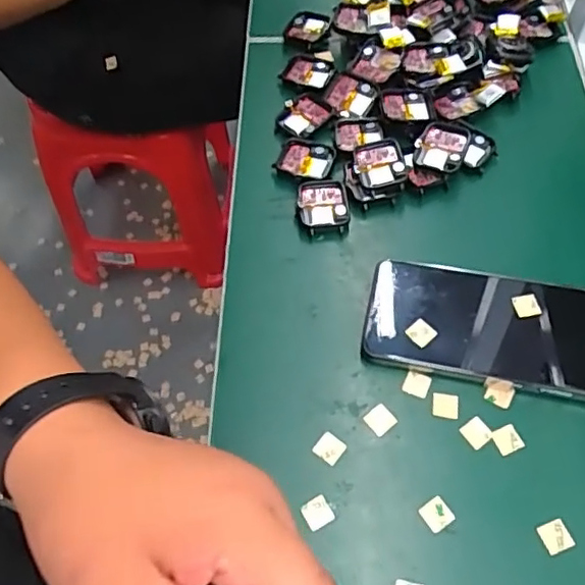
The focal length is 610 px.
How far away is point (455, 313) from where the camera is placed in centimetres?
40.3

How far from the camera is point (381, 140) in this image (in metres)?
0.48

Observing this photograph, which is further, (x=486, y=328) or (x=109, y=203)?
(x=109, y=203)

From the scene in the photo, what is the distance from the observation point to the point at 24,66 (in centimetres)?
80.8

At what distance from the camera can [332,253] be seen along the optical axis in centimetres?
44.6

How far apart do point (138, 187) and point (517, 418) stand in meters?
1.18

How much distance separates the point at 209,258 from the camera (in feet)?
3.90

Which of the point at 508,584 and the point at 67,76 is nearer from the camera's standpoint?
the point at 508,584

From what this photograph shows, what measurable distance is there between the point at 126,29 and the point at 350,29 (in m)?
0.34

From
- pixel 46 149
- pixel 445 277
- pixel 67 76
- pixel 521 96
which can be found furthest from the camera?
pixel 46 149

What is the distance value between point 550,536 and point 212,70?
72.2cm

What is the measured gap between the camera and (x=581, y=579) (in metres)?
0.33

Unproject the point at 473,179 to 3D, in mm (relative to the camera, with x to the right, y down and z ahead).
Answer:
(142, -89, 476)

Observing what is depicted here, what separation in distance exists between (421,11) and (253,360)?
0.36 metres

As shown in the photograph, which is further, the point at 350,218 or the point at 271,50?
the point at 271,50

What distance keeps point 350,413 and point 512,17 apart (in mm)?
400

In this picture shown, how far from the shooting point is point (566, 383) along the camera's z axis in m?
0.38

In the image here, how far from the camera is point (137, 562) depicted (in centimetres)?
20.8

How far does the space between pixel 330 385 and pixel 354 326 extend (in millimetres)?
44

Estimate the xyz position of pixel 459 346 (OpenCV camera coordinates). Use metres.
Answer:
(0.107, 0.034, 0.390)

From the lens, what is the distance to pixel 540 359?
1.259 feet

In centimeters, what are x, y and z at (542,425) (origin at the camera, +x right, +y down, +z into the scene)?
(15.4, 8.2, 37.4)

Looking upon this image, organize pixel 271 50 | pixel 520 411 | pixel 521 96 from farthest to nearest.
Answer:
pixel 271 50
pixel 521 96
pixel 520 411
